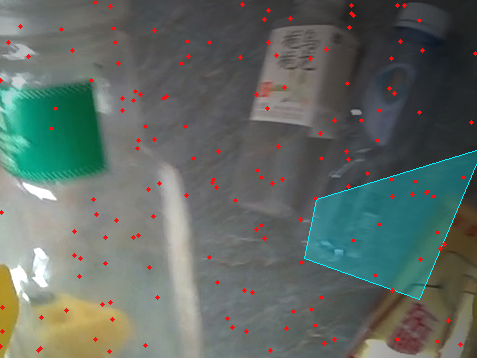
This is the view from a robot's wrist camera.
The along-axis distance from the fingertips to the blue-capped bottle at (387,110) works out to 20.1 cm.
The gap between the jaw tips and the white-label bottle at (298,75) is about 27.4 cm.
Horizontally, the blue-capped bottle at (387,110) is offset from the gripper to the right.
